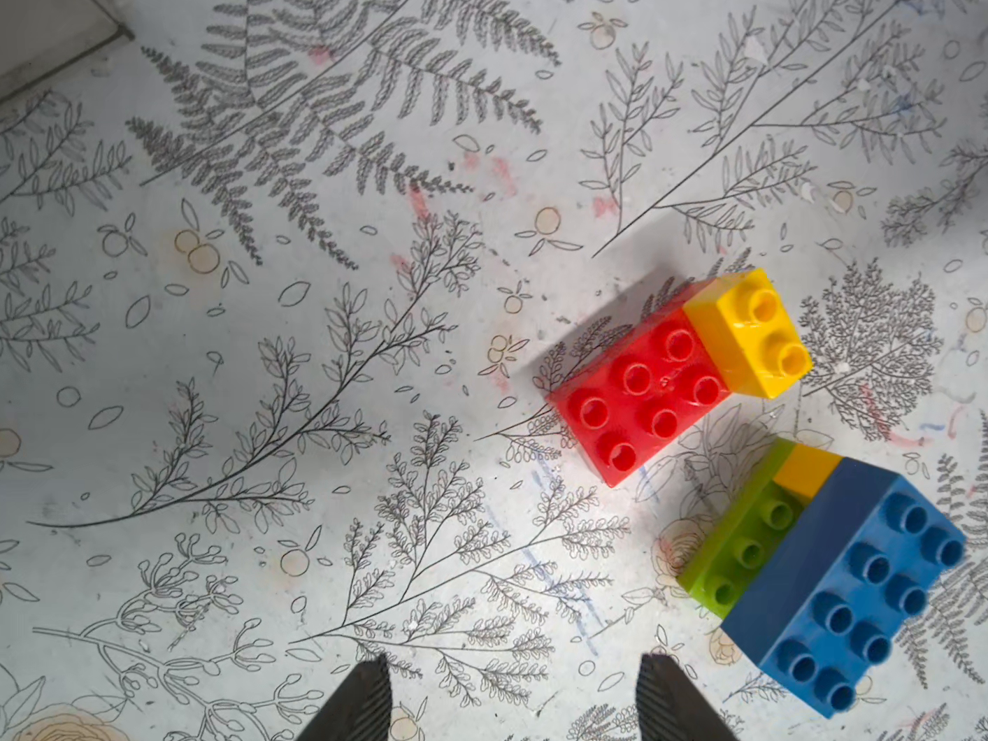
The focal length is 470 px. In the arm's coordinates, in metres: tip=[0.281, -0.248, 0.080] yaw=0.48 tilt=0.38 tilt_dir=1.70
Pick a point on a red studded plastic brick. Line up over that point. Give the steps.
Red studded plastic brick: at (649, 387)
Going straight down, the gripper lands at: (479, 539)
Offset right in the image ~ 0.050 m
Offset up in the image ~ 0.051 m
Image right, in the arm's axes = (cos(yaw), sin(yaw)) = (cos(0.48), sin(0.48)) = (0.887, 0.462)
Image up, in the arm's axes = (-sin(yaw), cos(yaw)) = (-0.462, 0.887)
Move = offset right * image right + offset up * image up = 0.050 * (0.887, 0.462) + 0.051 * (-0.462, 0.887) = (0.021, 0.068) m
Goal = tip + move = (0.281, -0.248) + (0.021, 0.068) = (0.302, -0.180) m
Distance to move = sqrt(0.021**2 + 0.068**2) = 0.071 m
Lined up before the move (within 0.02 m)? 0.071 >= 0.02, so no
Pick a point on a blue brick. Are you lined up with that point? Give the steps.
Blue brick: at (845, 579)
Going straight down, the gripper lands at: (479, 539)
Offset right in the image ~ 0.099 m
Offset up in the image ~ 0.002 m
Image right, in the arm's axes = (cos(yaw), sin(yaw)) = (cos(0.48), sin(0.48)) = (0.887, 0.462)
Image up, in the arm's axes = (-sin(yaw), cos(yaw)) = (-0.462, 0.887)
Move = offset right * image right + offset up * image up = 0.099 * (0.887, 0.462) + 0.002 * (-0.462, 0.887) = (0.087, 0.048) m
Goal = tip + move = (0.281, -0.248) + (0.087, 0.048) = (0.368, -0.200) m
Distance to move = sqrt(0.087**2 + 0.048**2) = 0.099 m
Lined up (within 0.02 m)? 0.099 >= 0.02, so no
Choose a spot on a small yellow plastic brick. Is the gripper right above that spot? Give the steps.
Small yellow plastic brick: at (738, 317)
Going straight down, the gripper lands at: (479, 539)
Offset right in the image ~ 0.068 m
Offset up in the image ~ 0.070 m
Image right, in the arm's axes = (cos(yaw), sin(yaw)) = (cos(0.48), sin(0.48)) = (0.887, 0.462)
Image up, in the arm's axes = (-sin(yaw), cos(yaw)) = (-0.462, 0.887)
Move = offset right * image right + offset up * image up = 0.068 * (0.887, 0.462) + 0.070 * (-0.462, 0.887) = (0.028, 0.094) m
Goal = tip + move = (0.281, -0.248) + (0.028, 0.094) = (0.309, -0.154) m
Distance to move = sqrt(0.028**2 + 0.094**2) = 0.098 m
Lined up (within 0.02 m)? 0.098 >= 0.02, so no
